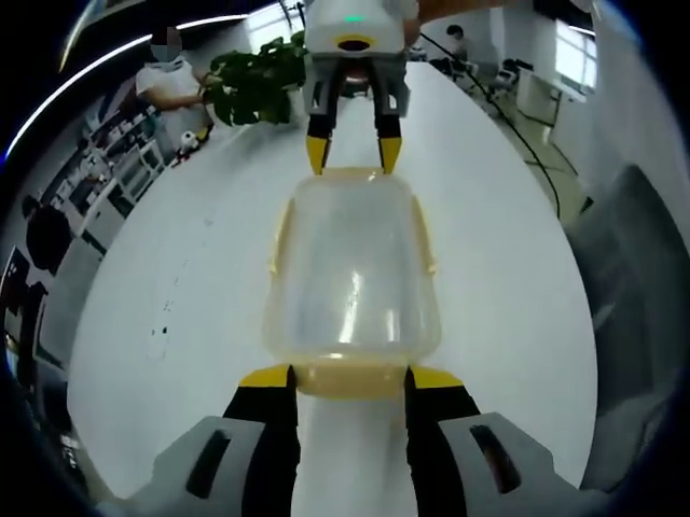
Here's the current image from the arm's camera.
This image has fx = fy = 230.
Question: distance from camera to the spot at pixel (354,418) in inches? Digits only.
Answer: 6.7

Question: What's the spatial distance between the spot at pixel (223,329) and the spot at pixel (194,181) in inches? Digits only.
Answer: 18.6

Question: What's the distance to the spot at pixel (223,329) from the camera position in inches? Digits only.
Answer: 9.4

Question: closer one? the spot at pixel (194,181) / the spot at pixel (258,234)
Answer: spot at pixel (258,234)

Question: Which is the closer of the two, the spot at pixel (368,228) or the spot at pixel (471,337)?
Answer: spot at pixel (471,337)

